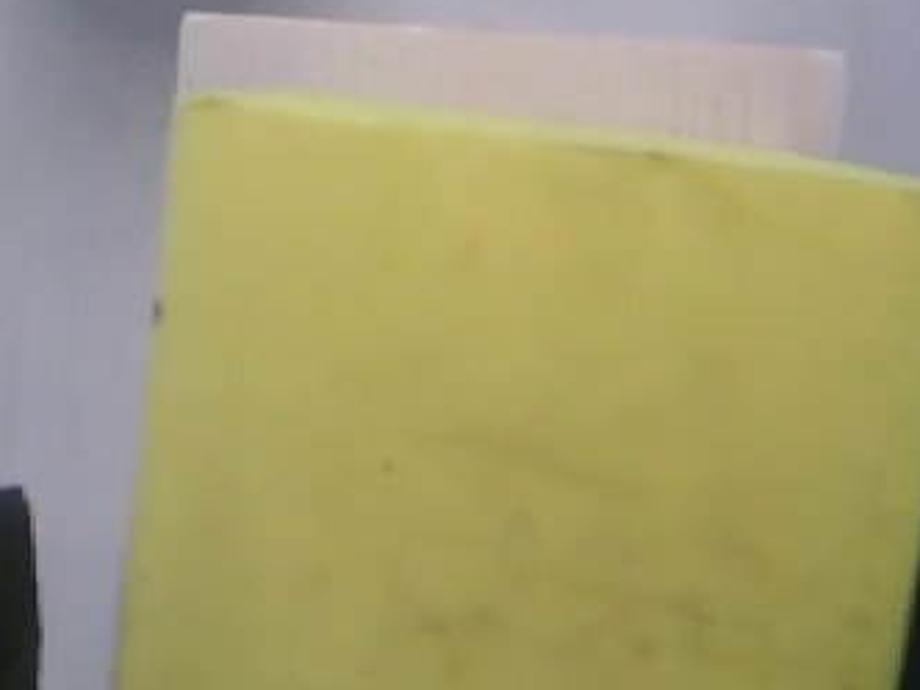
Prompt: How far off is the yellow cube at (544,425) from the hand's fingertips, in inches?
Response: 1.0

